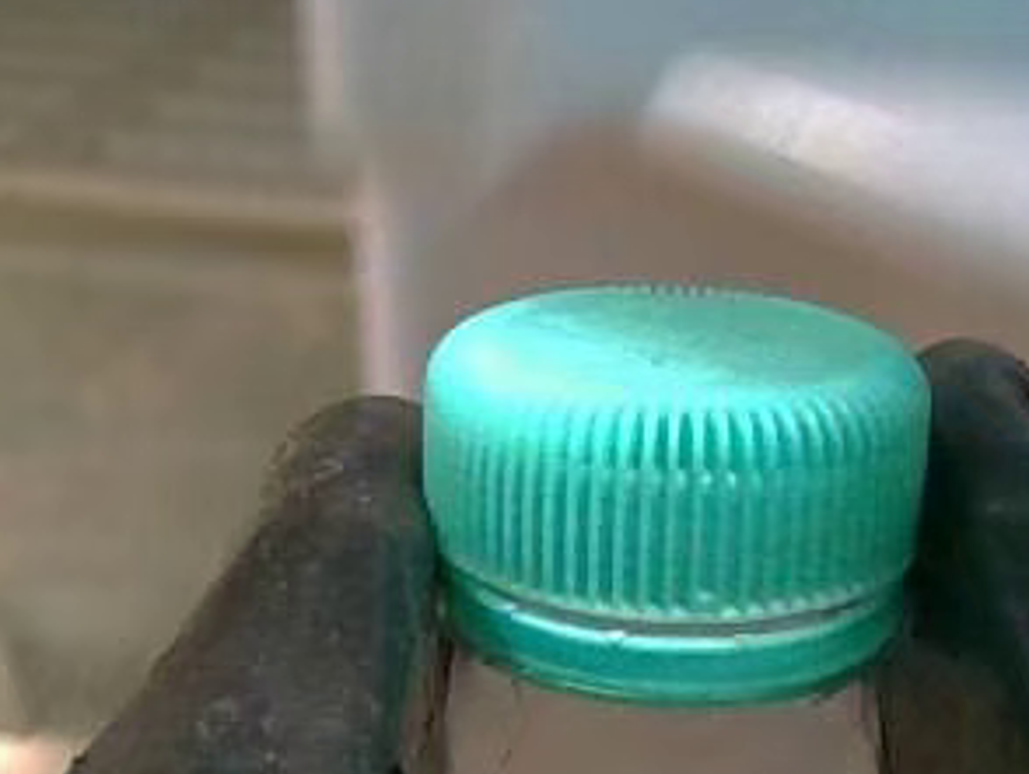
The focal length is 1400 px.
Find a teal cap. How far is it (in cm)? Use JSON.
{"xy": [673, 471], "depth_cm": 7.1}
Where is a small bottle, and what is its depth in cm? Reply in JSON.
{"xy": [726, 534], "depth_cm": 7.2}
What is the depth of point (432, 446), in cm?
8.0
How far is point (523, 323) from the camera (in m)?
0.08
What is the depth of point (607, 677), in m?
0.07
